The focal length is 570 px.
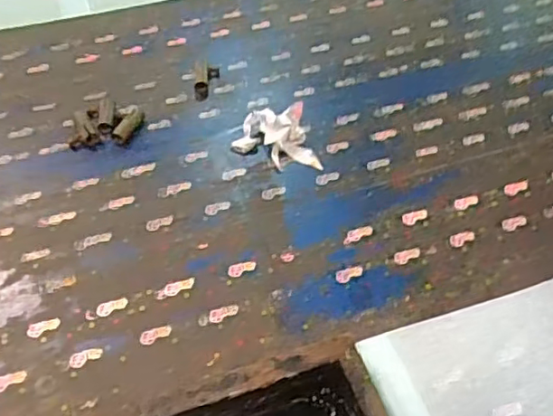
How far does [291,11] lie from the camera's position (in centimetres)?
107.8

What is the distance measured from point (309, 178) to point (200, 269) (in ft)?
0.66

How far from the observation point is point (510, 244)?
2.323 feet

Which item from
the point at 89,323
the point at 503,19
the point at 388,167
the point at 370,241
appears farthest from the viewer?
the point at 503,19

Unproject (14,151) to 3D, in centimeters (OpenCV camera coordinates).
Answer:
(-37.3, -8.0, 81.5)

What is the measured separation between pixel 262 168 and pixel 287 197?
0.07 m

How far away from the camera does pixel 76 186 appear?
2.517 ft

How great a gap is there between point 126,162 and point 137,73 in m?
0.20

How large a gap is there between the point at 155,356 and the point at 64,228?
224 mm

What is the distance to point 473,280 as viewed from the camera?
66.8 centimetres

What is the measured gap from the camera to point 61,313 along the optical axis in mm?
636

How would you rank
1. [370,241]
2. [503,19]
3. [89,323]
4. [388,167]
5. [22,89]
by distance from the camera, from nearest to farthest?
1. [89,323]
2. [370,241]
3. [388,167]
4. [22,89]
5. [503,19]

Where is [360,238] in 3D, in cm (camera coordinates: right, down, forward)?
(10.5, 3.8, 71.1)

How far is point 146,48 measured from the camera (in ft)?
3.27

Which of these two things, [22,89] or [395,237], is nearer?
[395,237]

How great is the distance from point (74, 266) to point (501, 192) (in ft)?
1.82

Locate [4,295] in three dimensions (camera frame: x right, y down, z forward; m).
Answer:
(-0.309, 0.099, 0.650)

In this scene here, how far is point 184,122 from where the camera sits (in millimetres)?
857

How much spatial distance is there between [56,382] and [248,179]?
1.130ft

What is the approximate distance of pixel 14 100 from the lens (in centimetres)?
89.5

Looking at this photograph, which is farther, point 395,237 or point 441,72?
point 441,72

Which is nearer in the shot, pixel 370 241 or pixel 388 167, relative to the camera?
pixel 370 241

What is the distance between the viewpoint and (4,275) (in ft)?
2.19
